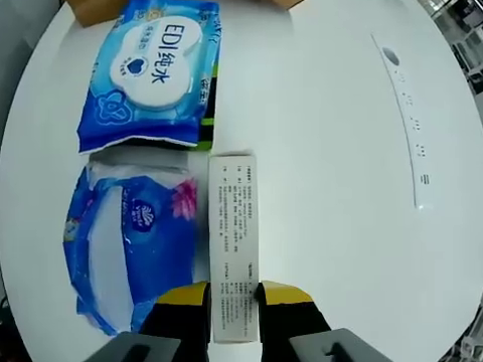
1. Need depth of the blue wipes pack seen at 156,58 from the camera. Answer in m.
Approximately 0.145 m.
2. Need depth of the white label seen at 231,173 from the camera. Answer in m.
Approximately 0.124 m.
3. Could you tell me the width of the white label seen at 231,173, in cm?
About 2.7 cm across.
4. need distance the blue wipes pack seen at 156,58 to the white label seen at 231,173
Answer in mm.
122 mm or so.
